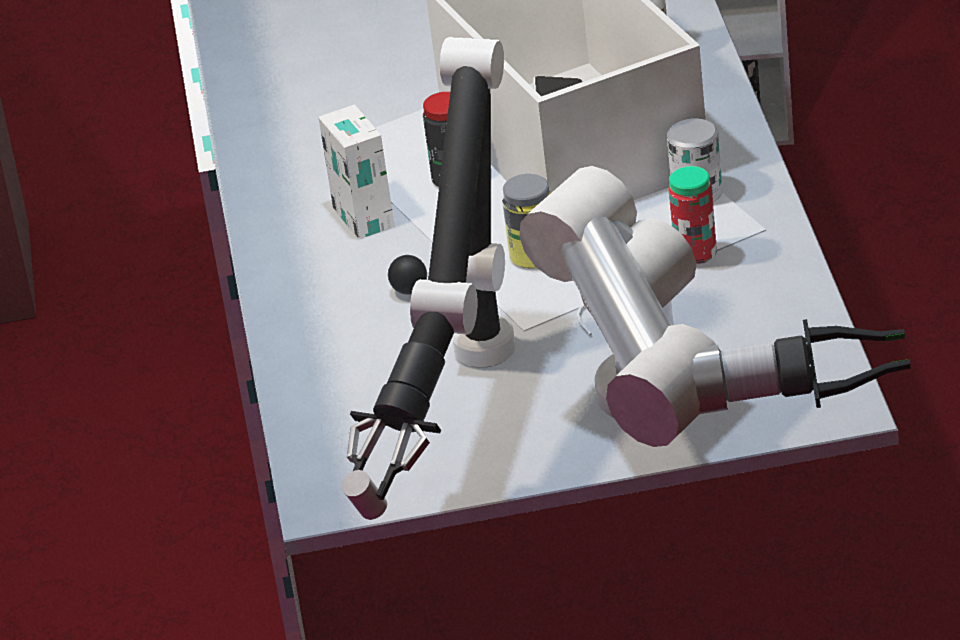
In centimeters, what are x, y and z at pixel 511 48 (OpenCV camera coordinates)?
(4.8, -41.5, 521.8)

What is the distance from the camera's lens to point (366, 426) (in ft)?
14.17

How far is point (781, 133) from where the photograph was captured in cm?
667.3

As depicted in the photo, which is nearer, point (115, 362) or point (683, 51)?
point (683, 51)

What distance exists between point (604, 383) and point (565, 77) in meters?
0.73

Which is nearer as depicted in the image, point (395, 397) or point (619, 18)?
point (395, 397)

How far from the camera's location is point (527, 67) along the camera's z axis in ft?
17.22

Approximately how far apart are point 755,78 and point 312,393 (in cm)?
218.3

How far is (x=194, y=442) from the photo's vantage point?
609.0 centimetres

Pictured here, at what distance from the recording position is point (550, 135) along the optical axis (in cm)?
485.8

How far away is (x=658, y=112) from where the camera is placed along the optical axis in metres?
4.92

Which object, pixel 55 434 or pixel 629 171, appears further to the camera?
pixel 55 434

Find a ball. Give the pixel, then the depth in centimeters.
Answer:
(406, 273), 482.2 centimeters

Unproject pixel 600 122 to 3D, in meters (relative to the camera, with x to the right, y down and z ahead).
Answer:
(0.172, -0.283, 4.886)

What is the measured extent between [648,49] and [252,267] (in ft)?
2.20

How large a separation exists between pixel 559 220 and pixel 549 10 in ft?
2.78

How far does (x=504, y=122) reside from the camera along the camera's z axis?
4981 millimetres

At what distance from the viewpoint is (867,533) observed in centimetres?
569.1

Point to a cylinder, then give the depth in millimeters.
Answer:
[363,495], 4228 millimeters
